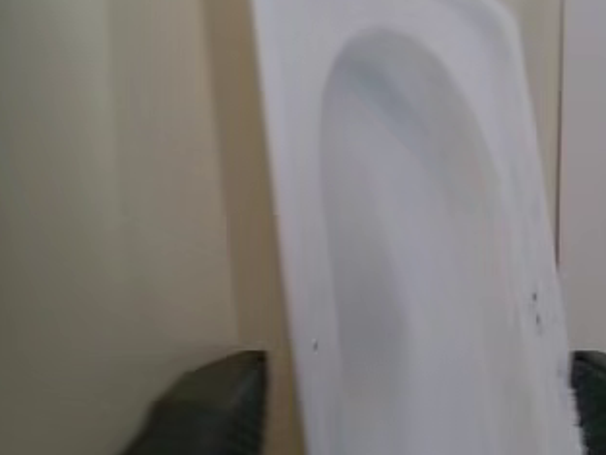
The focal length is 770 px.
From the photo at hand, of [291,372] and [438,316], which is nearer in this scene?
[291,372]

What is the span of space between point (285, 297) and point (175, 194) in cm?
2.1

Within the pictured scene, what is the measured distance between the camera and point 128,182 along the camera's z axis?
0.103 meters

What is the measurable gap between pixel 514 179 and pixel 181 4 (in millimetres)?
92

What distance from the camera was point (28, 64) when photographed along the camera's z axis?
0.314ft

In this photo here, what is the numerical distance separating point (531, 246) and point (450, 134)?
0.036m

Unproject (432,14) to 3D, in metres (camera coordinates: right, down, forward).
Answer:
(0.028, -0.045, 0.168)

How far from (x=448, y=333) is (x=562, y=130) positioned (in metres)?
0.095

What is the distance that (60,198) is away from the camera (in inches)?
3.70

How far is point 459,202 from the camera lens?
162 mm

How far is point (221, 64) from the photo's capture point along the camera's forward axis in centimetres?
12.1

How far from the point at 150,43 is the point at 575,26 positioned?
0.562ft

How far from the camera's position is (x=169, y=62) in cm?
11.4

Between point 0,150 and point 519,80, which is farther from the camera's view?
point 519,80

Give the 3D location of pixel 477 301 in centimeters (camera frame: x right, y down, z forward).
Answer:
(3.7, 1.6, 15.9)

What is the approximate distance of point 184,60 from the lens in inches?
4.58

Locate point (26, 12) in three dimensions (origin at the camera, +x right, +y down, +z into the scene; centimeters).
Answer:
(-3.3, -2.6, 9.8)

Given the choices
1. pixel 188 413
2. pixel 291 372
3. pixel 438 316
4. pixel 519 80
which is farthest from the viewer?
pixel 519 80

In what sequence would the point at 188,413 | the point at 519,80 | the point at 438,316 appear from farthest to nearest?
1. the point at 519,80
2. the point at 438,316
3. the point at 188,413

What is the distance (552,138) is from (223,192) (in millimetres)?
128

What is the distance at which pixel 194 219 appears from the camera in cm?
10.8

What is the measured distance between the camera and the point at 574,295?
0.182 meters

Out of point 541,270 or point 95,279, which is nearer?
point 95,279
